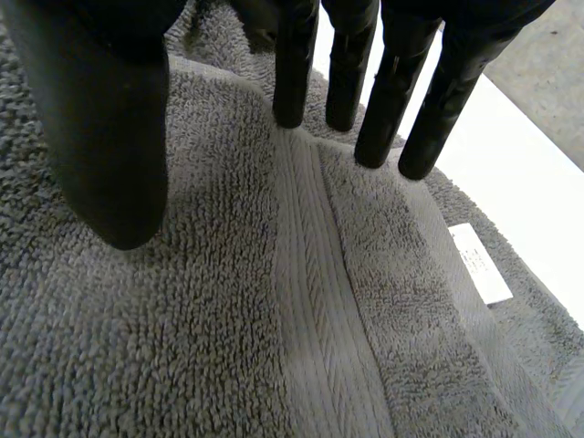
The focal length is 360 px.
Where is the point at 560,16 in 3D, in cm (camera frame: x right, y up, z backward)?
(39.8, 29.1, -52.2)

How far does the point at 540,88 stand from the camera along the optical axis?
54.3cm

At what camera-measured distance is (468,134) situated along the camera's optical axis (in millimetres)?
429

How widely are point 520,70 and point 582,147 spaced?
0.518ft

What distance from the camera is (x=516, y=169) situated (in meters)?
0.416

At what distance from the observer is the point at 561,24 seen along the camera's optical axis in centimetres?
52.1

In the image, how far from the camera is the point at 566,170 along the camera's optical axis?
0.474 m

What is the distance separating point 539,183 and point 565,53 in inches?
9.73

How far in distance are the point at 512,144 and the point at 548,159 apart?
0.063 meters

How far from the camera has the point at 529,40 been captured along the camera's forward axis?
557 mm

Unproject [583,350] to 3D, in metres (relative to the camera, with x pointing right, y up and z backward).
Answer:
(0.180, -0.082, -0.217)

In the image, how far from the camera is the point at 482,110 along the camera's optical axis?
1.628 ft

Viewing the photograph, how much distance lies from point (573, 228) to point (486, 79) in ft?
1.084

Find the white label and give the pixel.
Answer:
(479, 264)

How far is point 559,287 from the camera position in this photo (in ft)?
0.991
